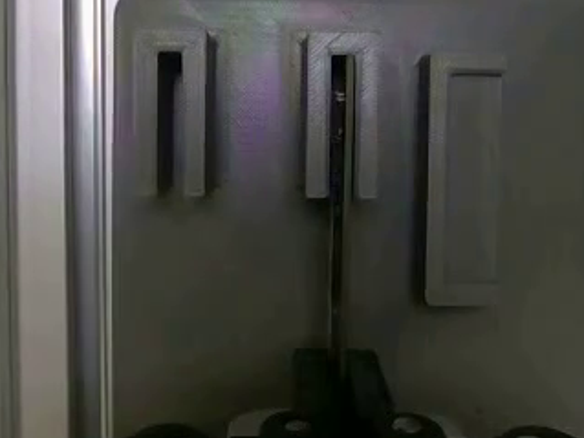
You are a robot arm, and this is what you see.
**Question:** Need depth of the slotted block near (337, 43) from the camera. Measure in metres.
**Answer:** 0.151

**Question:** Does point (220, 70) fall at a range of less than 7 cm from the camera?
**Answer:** No.

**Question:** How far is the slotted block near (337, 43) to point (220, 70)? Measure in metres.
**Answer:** 0.032

